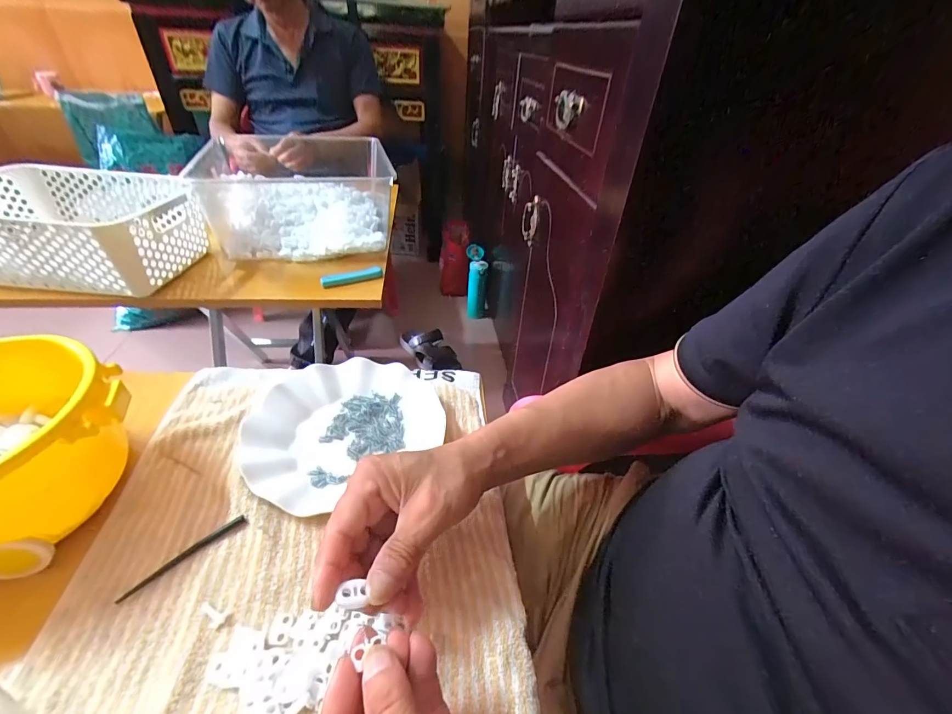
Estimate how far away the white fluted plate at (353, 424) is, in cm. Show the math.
Opposite edges: (250, 491), (428, 382)
True size ≈ 20.5 cm
Apparent size = sqrt((428 - 250)^2 + (491 - 382)^2) = 209 px
Focal length ≈ 400 px
Depth = focal length * true size / apparent size = 400 * 20.5 / 209 = 39.2 cm
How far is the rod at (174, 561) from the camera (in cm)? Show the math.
Opposite edges: (115, 600), (246, 516)
True size ≈ 11.7 cm
Apparent size = sqrt((246 - 115)^2 + (600 - 516)^2) = 156 px
Depth = focal length * true size / apparent size = 400 * 11.7 / 156 = 30.0 cm
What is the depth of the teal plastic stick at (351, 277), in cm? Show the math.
Opposite edges: (320, 283), (383, 271)
True size ≈ 10.3 cm
Apparent size = sqrt((383 - 320)^2 + (283 - 271)^2) = 64 px
Depth = focal length * true size / apparent size = 400 * 10.3 / 64 = 64.4 cm
